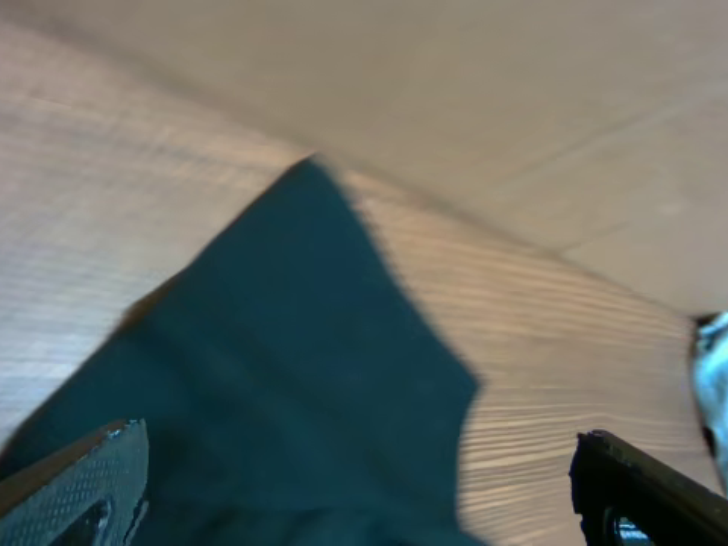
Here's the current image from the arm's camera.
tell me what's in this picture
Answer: a blurry close view of a wood-look surface with a dark bluish piece of fabric lying on it, gripper fingers at the bottom corners, a plain beige surface behind and a bit of something pale blue at the right edge.
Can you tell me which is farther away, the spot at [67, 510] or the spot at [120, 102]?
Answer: The spot at [120, 102].
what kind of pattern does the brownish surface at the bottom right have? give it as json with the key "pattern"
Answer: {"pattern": "wood grain"}
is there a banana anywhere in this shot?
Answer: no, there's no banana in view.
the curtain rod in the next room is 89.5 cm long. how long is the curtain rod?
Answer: 89.5 cm
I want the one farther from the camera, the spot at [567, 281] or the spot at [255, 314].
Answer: The spot at [567, 281].
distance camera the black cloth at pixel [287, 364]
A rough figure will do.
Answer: 0.21 m.
